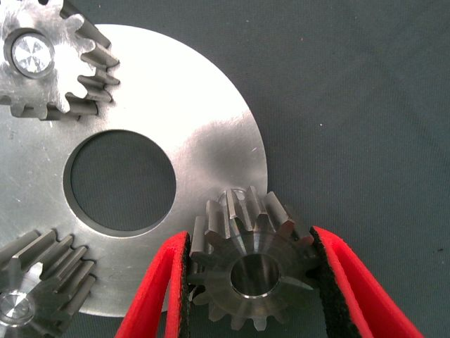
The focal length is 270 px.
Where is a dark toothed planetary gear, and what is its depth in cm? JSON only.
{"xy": [252, 256], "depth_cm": 8.5}
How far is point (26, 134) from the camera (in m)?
0.118
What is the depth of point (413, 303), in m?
0.167
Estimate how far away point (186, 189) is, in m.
0.132
